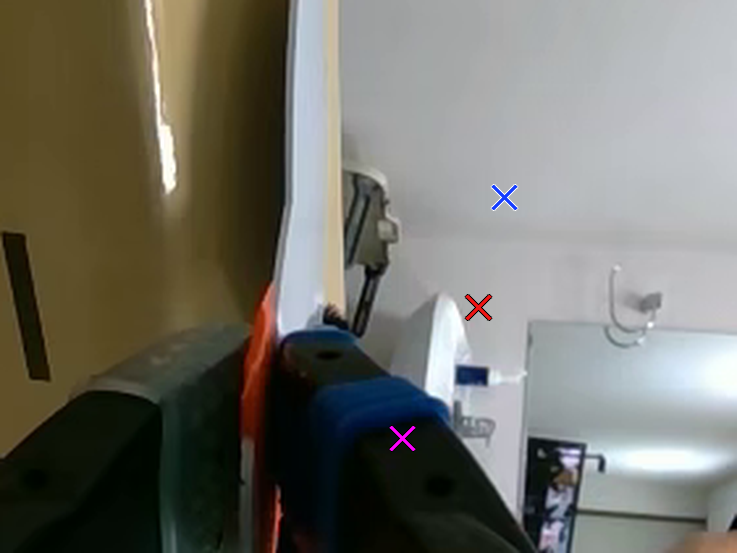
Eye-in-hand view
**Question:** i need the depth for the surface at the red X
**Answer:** 8.5 feet.

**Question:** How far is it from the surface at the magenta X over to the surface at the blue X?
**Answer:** 7.5 feet.

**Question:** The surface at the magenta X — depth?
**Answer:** 0.3 feet.

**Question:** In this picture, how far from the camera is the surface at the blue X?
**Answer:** 7.7 feet.

